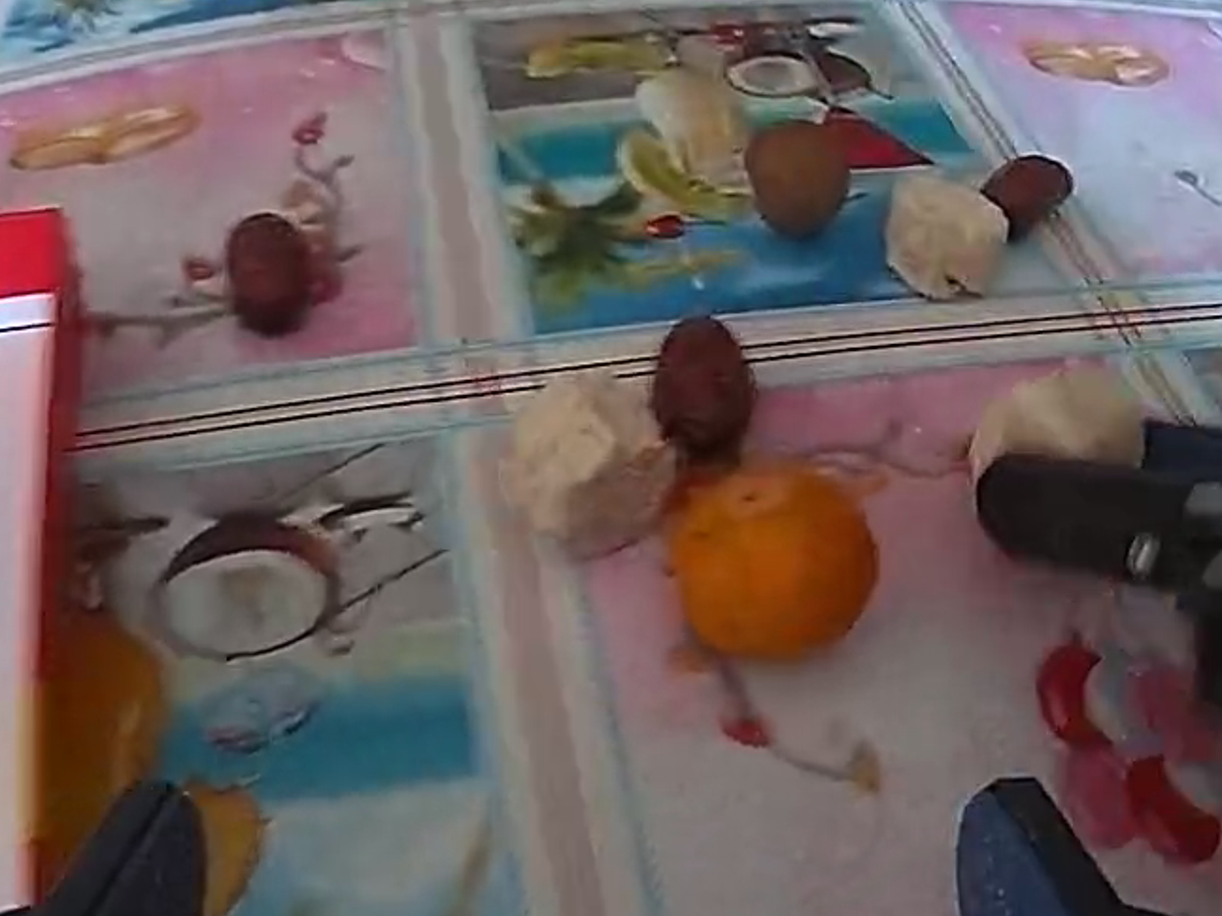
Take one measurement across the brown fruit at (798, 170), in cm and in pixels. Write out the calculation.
Physical size ≈ 2.5 cm
Endpoints: (784, 121), (817, 235)
Size in the image = √((817 − 784)² + (235 − 121)²) = 119 px
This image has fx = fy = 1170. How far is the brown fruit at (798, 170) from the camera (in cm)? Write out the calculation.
Distance = focal length × physical size ÷ size in the image = 1170 × 2.5 ÷ 119 = 24.6 cm
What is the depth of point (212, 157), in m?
0.26
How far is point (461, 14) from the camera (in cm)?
30.1
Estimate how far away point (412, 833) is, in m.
0.16
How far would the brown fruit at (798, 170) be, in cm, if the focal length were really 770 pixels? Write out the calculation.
Distance = focal length × physical size ÷ size in the image = 770 × 2.5 ÷ 119 = 16.2 cm
